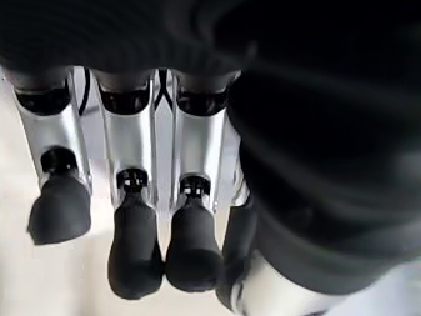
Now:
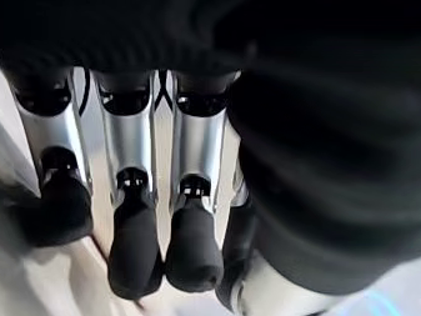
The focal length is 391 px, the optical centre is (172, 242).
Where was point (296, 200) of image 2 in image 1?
on the gripper
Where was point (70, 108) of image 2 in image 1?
on the gripper
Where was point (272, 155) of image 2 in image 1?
on the gripper
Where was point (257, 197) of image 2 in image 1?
on the gripper
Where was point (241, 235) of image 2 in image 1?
on the gripper
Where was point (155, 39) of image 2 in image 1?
on the gripper
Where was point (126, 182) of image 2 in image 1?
on the gripper
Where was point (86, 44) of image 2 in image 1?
on the gripper
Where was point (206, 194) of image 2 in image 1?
on the gripper
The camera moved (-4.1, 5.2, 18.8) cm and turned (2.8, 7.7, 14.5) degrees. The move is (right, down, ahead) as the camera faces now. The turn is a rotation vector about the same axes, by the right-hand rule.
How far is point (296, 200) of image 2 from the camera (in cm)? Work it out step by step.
Match in image 1: it moves with the camera, so can't triangulate
Depth by eye ≈ 7.1 cm
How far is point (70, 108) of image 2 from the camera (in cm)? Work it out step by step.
Match in image 1: it moves with the camera, so can't triangulate
Depth by eye ≈ 11.9 cm
